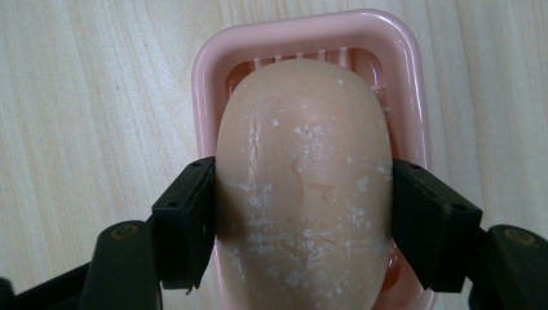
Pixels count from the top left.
Which is closer to the camera if you compare pixel (x=140, y=84) and pixel (x=179, y=255)? Reply in plain English.
Looking at pixel (x=140, y=84) and pixel (x=179, y=255), the camera sits closer to pixel (x=179, y=255).

Is the distance from the camera to pixel (x=504, y=196) smaller than the distance from the camera to the beige soap bar at (x=304, y=187)? True or false?
false

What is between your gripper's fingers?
A bar of soap

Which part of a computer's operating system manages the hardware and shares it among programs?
The kernel

Of pixel (x=436, y=168) and pixel (x=147, y=244), which lies nearer to the camera? Reply in plain English.
From the camera's viewpoint, the closer of pixel (x=436, y=168) and pixel (x=147, y=244) is pixel (x=147, y=244).

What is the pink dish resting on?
A light wooden surface

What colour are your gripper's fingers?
Black

Please give distance of pixel (x=431, y=102) from the beige soap bar at (x=304, y=187). Reply in plain English.
The vector from pixel (x=431, y=102) to the beige soap bar at (x=304, y=187) has a length of 3.7 inches.

